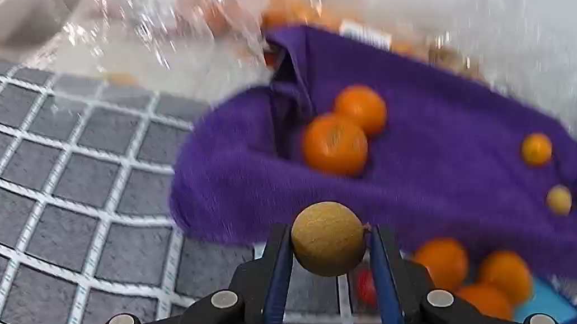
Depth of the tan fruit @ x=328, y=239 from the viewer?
Depth: 11 centimetres.
